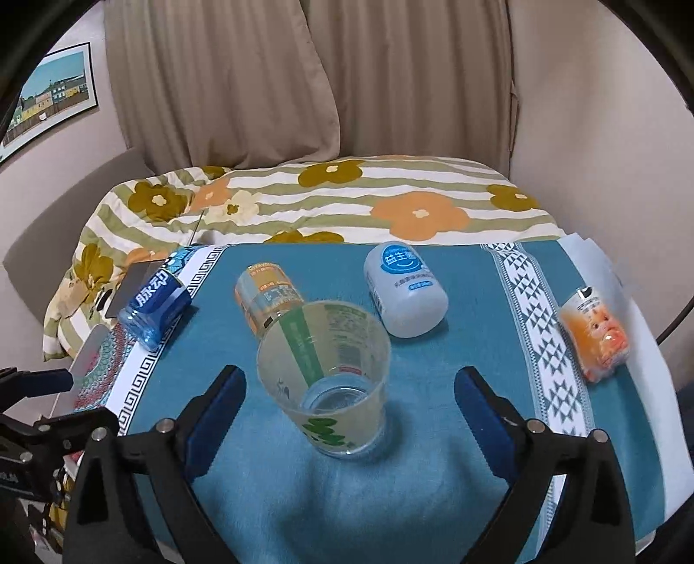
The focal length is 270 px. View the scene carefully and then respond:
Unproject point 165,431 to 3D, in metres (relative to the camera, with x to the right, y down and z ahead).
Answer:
(-0.057, 0.042, 0.060)

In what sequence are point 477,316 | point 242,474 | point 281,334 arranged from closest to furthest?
point 281,334, point 242,474, point 477,316

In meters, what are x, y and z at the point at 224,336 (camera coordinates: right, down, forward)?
(-0.135, 0.044, 0.268)

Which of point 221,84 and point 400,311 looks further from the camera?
point 221,84

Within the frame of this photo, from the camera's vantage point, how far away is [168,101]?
3.036 feet

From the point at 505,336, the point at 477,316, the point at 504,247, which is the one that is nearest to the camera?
the point at 505,336

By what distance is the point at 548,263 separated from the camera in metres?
0.294

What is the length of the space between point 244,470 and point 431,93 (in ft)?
4.888

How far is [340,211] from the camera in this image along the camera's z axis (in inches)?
31.18

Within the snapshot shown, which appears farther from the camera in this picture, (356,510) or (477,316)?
(477,316)

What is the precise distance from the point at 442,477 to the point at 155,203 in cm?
135.1

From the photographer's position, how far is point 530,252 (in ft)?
1.055

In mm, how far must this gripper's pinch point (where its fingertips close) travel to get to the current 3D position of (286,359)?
39

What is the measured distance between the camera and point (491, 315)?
9.90 inches

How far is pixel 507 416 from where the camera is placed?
7.1 cm

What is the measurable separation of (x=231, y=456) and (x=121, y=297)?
2.390ft

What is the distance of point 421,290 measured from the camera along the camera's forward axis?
20.7cm

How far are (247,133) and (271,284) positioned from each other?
1339 millimetres

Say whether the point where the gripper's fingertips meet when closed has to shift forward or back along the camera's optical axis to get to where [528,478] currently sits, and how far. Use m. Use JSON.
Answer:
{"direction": "back", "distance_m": 0.085}

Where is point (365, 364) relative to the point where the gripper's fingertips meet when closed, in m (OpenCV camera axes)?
(0.010, 0.006, 0.033)

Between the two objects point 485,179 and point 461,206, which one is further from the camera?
point 485,179

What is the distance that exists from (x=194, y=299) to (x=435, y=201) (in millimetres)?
750

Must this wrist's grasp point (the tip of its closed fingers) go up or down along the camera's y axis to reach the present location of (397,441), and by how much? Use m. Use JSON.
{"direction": "down", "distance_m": 0.074}

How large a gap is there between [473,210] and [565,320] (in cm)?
63.6

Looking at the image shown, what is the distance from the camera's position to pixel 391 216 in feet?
2.457

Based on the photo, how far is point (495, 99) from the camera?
928 mm

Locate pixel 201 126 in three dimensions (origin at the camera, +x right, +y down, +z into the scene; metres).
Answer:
(-0.812, -0.937, 1.090)
